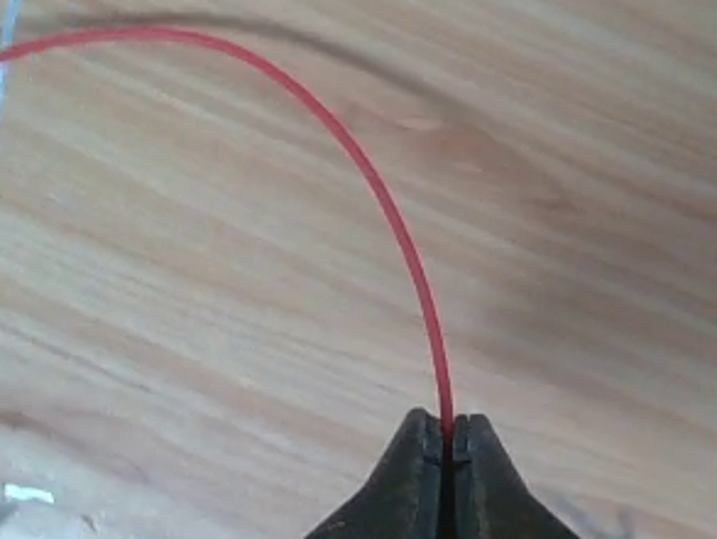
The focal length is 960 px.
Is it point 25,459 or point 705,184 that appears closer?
point 705,184

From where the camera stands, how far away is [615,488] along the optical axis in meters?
0.168

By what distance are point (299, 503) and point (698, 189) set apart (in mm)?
91

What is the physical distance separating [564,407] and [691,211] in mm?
41

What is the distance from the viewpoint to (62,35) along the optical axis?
6.54 inches

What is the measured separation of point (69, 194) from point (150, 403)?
0.129 feet

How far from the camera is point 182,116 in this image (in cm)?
16.6

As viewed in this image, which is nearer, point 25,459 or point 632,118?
point 632,118

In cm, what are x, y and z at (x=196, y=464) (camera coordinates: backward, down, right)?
(-17.7, 3.6, -2.9)

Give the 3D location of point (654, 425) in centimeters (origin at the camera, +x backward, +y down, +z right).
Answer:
(-16.5, 2.8, 5.3)

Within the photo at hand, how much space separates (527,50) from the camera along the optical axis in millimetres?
157

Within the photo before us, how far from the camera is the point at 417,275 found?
16.6 centimetres

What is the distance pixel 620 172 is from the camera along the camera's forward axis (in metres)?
0.159

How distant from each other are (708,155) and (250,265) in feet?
0.265

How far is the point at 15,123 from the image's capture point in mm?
170

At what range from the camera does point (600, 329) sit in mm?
164

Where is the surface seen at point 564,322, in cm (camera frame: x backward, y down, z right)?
(-16.4, 0.9, 3.6)

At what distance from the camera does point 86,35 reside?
16.6 centimetres

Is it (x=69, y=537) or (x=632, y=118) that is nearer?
(x=632, y=118)

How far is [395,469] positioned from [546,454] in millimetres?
59

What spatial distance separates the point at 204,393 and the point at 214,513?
0.076 feet
